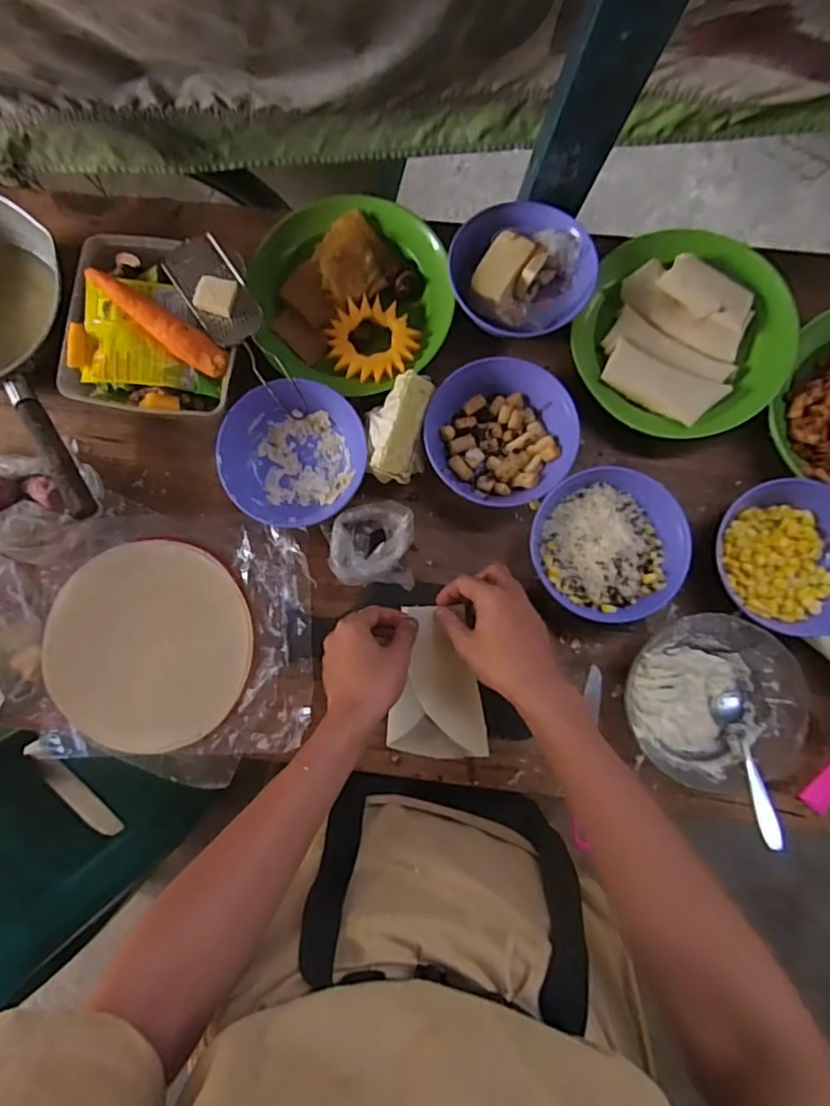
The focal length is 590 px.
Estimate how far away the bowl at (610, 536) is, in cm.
57.5
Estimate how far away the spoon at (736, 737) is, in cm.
54.2
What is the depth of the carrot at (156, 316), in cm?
55.4
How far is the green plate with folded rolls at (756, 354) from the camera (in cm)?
59.8
